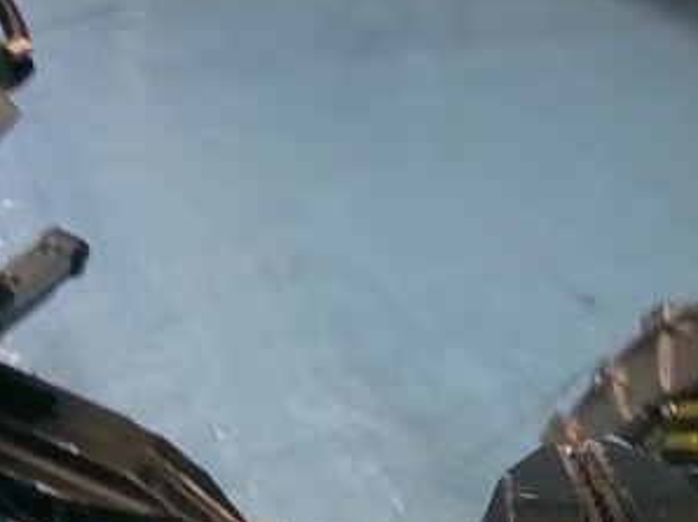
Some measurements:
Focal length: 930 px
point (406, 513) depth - 10.6 in
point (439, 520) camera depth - 10.5 in
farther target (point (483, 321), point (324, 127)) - point (324, 127)
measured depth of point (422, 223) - 16.7 in
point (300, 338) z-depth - 13.8 in
